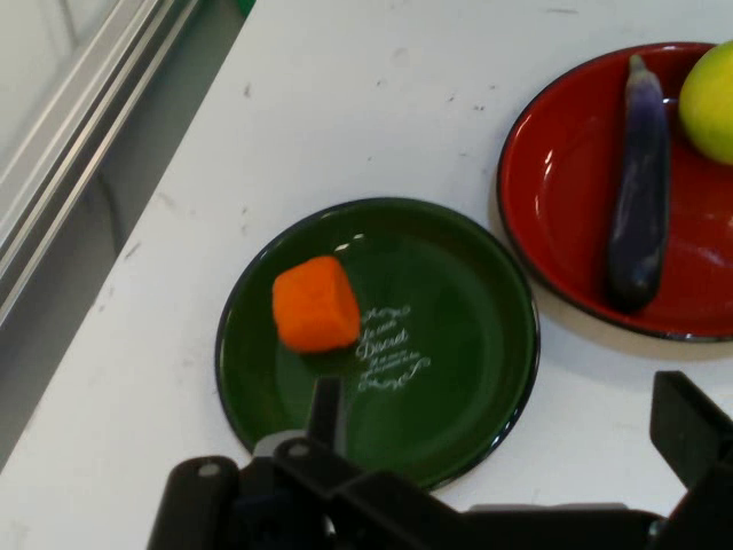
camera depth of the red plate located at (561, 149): 0.541 m.
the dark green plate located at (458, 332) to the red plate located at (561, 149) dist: 0.172 m.
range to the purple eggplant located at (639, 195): 0.470 m.
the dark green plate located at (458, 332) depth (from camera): 0.488 m.
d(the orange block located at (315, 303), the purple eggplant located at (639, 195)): 0.230 m.
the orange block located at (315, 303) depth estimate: 0.460 m.
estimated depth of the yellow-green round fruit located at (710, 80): 0.470 m.
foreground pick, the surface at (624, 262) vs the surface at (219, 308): The surface at (624, 262).
